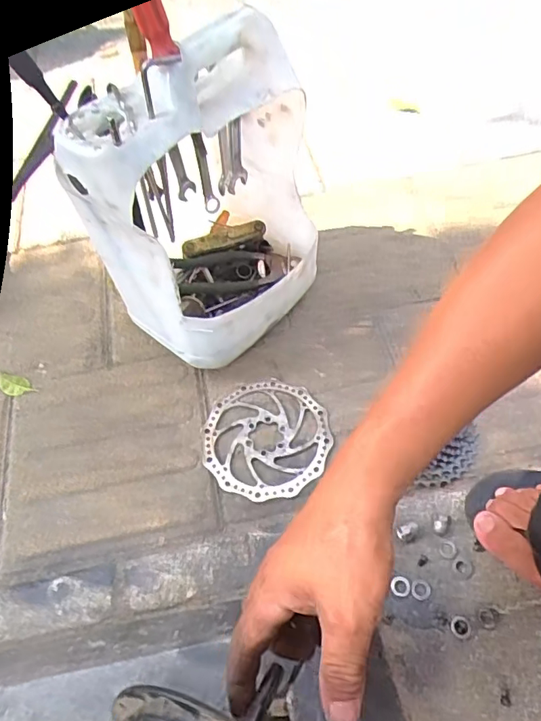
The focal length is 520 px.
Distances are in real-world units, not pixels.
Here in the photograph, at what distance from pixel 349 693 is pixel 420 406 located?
0.171 metres

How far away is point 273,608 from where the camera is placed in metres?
0.322

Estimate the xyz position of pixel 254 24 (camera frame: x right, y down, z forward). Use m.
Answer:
(-0.014, -0.285, 0.446)

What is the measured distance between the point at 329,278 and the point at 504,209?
0.999 feet

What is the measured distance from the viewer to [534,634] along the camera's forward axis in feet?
1.649

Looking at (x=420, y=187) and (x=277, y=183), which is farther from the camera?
(x=420, y=187)

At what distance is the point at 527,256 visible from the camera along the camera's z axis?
298 millimetres

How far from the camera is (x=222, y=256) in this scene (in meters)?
0.691

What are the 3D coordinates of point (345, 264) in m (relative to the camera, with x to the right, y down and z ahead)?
(0.107, -0.137, 0.750)

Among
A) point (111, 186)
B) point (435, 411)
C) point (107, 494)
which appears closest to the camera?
point (435, 411)

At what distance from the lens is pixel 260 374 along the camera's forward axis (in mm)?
663

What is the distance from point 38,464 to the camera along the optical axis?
2.006 feet

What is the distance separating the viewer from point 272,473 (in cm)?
59.4

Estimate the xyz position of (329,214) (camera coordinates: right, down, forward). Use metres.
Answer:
(0.093, -0.231, 0.829)

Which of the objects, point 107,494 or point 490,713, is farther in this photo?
point 107,494

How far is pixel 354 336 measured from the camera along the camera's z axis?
69.1 cm

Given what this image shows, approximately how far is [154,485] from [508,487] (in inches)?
15.14

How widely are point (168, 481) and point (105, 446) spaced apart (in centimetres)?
9.2

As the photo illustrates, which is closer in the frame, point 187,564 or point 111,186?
point 111,186

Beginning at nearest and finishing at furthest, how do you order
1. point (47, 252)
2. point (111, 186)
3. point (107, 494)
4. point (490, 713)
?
1. point (111, 186)
2. point (490, 713)
3. point (107, 494)
4. point (47, 252)

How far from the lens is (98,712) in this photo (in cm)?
43.9

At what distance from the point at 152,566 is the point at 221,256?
1.266ft

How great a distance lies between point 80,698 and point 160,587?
11.7 centimetres
